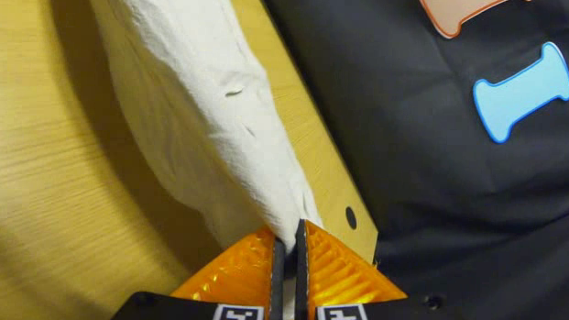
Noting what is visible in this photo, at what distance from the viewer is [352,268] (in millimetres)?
106

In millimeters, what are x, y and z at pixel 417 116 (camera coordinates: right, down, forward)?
(303, -100, 619)

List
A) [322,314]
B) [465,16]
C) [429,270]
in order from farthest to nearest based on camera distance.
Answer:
[429,270]
[465,16]
[322,314]

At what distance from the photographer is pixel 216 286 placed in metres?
0.092

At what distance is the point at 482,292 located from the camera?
0.679m

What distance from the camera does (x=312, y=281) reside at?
0.322 ft

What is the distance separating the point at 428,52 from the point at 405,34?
7.0 centimetres

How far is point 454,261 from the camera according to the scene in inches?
28.30

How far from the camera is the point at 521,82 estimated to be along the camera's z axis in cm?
51.0

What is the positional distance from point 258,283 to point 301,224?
4.9cm

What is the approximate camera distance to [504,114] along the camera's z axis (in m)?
0.552

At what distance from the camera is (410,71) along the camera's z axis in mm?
591

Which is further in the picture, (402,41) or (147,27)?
(402,41)

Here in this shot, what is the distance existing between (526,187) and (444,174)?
0.285m

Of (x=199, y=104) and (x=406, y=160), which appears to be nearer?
(x=199, y=104)

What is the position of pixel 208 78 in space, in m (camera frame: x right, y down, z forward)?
(-0.031, -0.036, 0.111)

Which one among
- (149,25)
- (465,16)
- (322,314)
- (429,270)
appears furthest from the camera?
(429,270)

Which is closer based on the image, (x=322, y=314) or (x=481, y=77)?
(x=322, y=314)

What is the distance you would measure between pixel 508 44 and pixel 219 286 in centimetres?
75.1

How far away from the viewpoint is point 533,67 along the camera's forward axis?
486 mm

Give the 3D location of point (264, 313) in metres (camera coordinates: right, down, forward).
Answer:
(-0.006, 0.050, 0.074)

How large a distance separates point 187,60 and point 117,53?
54 mm

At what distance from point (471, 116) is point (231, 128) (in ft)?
2.137
